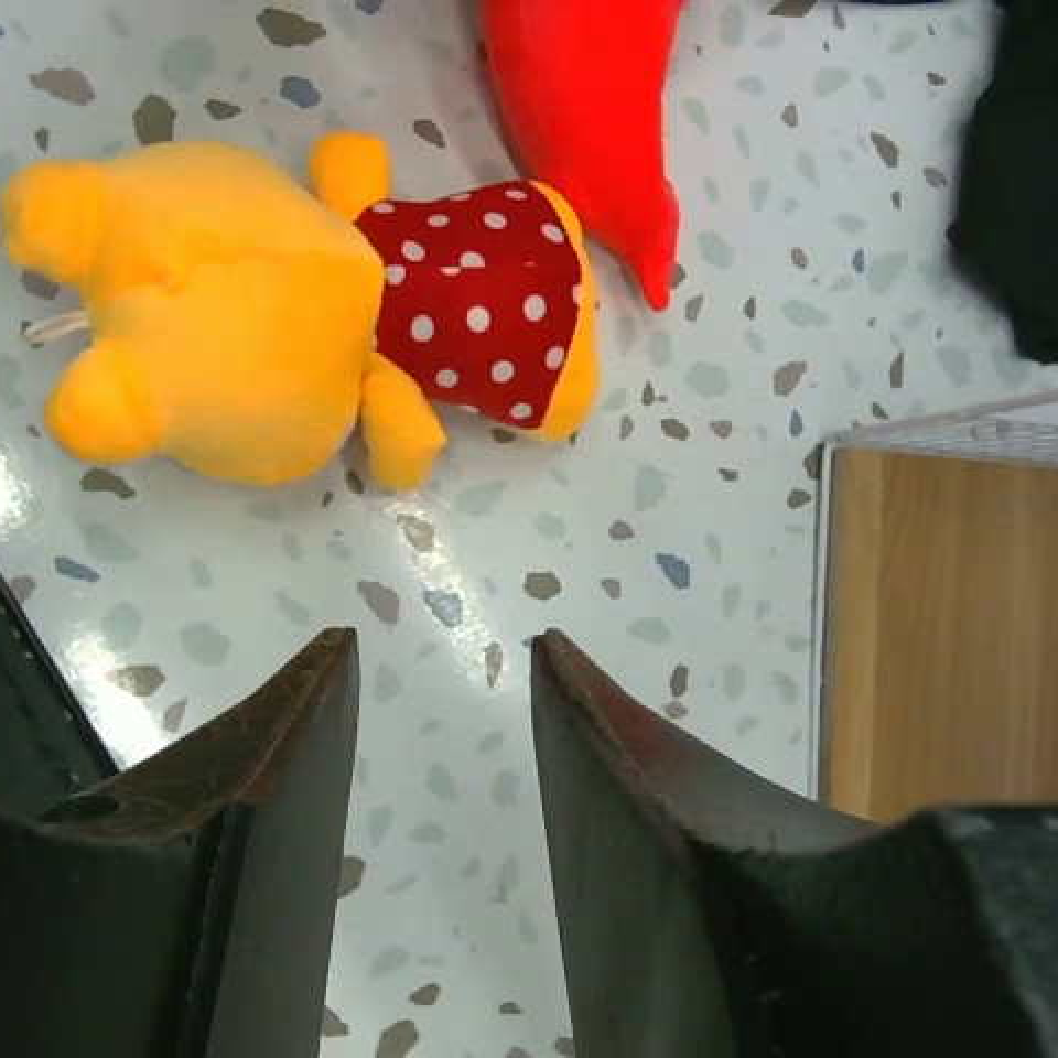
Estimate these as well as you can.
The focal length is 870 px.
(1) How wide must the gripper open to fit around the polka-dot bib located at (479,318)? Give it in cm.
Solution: 6.9 centimeters.
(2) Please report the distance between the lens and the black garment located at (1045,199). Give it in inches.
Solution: 15.7 inches.
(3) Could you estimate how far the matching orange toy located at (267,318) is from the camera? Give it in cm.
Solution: 25.5 centimeters.
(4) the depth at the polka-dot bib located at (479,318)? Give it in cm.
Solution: 28.6 centimeters.
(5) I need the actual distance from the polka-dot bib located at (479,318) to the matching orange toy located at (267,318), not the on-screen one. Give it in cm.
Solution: 7.1 centimeters.
